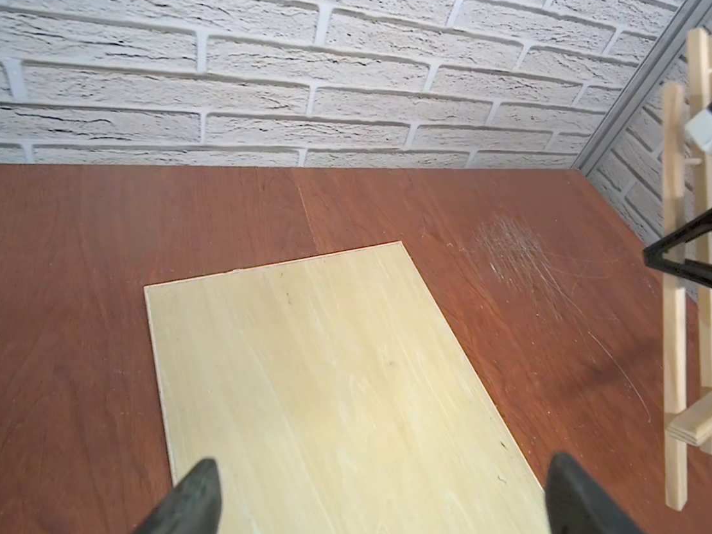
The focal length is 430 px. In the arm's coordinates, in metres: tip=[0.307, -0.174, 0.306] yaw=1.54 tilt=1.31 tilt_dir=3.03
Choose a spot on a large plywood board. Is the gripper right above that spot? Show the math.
Large plywood board: pixel (318, 380)
Going straight down, the gripper lands: below the picture
Offset right in the picture ≈ 0.016 m
Offset up in the picture ≈ 0.175 m
Picture right, in the arm's axes = (cos(yaw), sin(yaw)) = (cos(1.54), sin(1.54)) = (0.031, 1.000)
Picture up, in the arm's axes = (-sin(yaw), cos(yaw)) = (-1.000, 0.031)
Move = offset right × picture right + offset up × picture up = 0.016 × (0.031, 1.000) + 0.175 × (-1.000, 0.031) = (-0.175, 0.021) m
Goal = tip + move = (0.307, -0.174) + (-0.175, 0.021) = (0.132, -0.153) m
Distance to move = √((-0.175)² + 0.021²) = 0.176 m
Lined up (within 0.02 m)? 0.176 ≥ 0.02, so no
